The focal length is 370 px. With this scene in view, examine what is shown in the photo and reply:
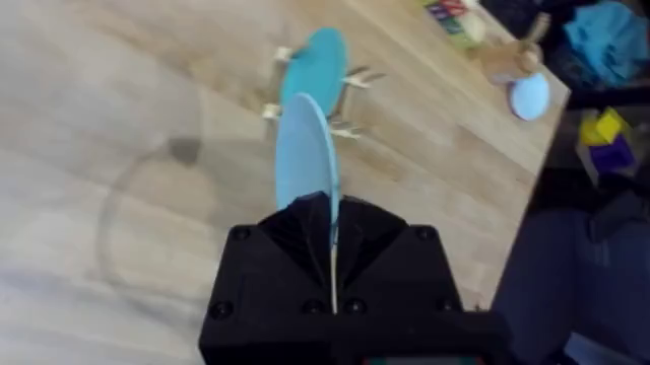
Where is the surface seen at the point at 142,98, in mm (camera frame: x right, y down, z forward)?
(-192, -81, 381)

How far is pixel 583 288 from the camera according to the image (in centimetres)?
129.7

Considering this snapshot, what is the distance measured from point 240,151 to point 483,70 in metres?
0.399

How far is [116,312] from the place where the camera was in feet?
1.257

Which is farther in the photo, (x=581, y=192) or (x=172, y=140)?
(x=581, y=192)

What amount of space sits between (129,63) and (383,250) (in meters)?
0.354

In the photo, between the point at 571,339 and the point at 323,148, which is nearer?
the point at 323,148

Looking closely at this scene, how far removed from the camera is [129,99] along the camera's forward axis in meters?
0.376

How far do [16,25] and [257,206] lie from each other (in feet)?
0.922

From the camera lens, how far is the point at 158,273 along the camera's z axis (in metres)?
0.399

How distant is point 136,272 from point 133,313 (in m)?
0.045

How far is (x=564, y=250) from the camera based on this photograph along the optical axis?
127.7 cm

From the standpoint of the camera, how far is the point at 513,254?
3.842ft

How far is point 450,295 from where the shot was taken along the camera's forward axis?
11.6 cm

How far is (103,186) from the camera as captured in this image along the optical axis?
371 millimetres

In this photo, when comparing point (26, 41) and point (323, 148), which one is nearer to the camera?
point (323, 148)

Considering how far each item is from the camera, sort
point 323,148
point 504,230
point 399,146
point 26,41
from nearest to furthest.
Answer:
1. point 323,148
2. point 26,41
3. point 399,146
4. point 504,230

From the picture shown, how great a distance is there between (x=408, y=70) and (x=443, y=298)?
17.89 inches

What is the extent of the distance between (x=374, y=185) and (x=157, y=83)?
29.0 cm

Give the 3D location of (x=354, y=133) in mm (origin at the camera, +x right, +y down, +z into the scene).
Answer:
(33, -57, 479)

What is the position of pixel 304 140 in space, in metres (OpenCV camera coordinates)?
(-0.015, -0.022, 0.220)

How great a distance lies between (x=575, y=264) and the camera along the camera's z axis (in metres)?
1.311

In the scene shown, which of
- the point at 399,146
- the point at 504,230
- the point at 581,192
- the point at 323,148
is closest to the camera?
the point at 323,148
